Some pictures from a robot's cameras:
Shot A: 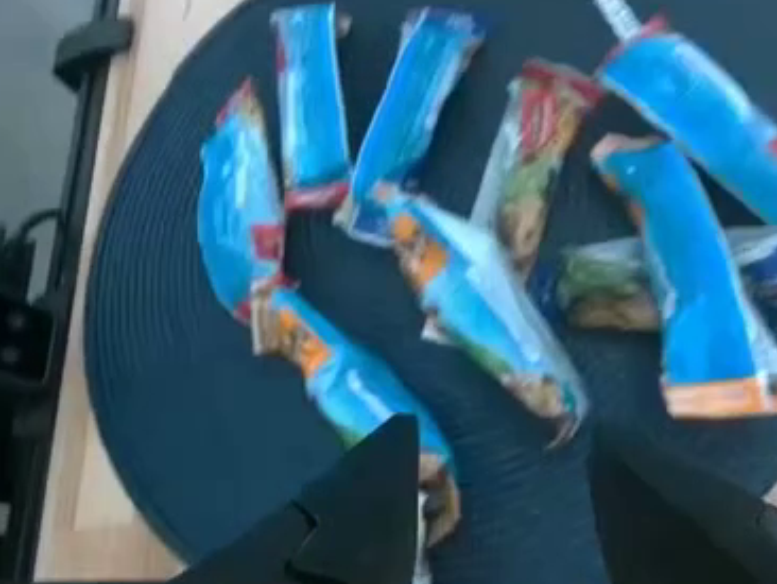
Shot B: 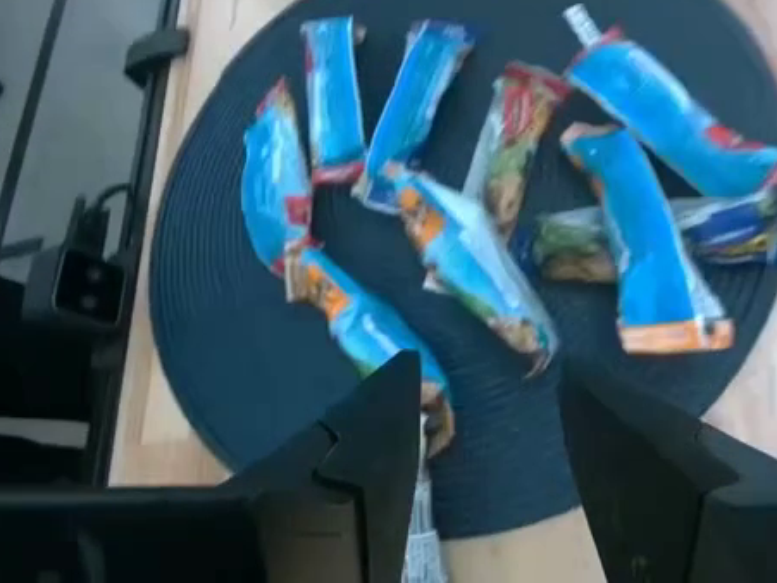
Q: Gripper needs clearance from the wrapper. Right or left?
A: Left.
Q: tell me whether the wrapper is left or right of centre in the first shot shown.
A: Right.
